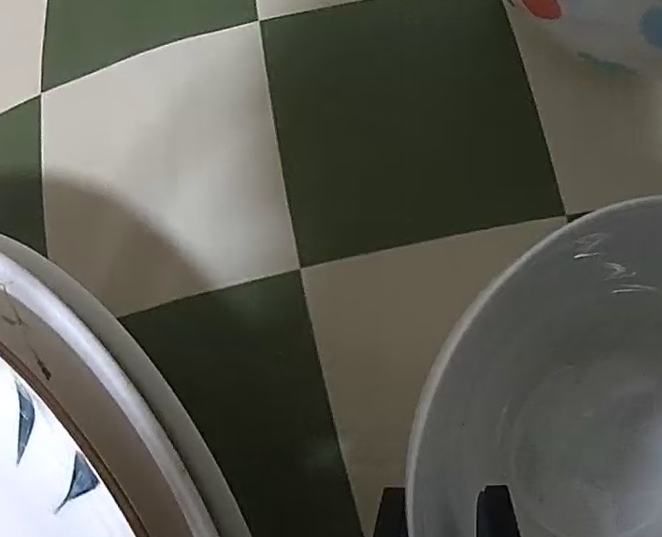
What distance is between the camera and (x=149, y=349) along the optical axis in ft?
0.510

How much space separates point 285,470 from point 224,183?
3.28 inches

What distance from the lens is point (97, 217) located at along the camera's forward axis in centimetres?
16.2

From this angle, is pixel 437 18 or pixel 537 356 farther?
pixel 437 18

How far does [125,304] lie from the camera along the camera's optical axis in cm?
15.8

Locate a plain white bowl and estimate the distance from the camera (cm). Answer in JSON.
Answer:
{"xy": [655, 411], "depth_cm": 13.5}

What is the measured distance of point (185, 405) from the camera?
153 millimetres

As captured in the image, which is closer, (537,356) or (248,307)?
(537,356)

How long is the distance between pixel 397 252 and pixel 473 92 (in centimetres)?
5.5

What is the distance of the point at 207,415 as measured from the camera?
152 mm

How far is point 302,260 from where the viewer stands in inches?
6.15

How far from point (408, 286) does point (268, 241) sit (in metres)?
0.041

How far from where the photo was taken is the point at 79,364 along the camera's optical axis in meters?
0.118

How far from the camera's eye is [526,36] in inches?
6.43

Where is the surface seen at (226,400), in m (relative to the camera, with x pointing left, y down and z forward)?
(0.030, 0.036, 0.152)

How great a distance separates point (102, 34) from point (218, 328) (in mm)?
111

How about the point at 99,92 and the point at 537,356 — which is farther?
the point at 99,92

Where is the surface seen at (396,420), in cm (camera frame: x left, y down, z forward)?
(-1.7, 4.1, 14.8)
